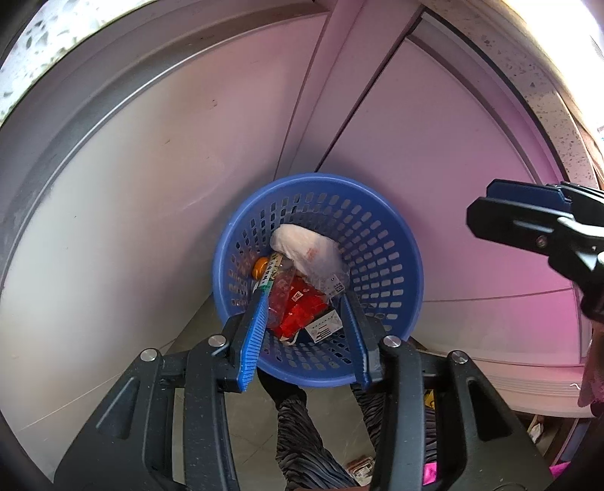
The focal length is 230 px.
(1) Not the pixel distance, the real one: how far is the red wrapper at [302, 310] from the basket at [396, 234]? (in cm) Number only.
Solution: 17.7
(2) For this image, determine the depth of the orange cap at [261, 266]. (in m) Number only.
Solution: 0.349
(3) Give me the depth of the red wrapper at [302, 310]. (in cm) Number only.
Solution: 34.4
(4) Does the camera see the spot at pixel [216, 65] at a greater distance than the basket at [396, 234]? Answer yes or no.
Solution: no
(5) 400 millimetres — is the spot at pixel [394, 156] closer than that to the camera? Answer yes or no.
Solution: yes
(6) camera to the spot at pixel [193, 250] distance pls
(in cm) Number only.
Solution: 24.4
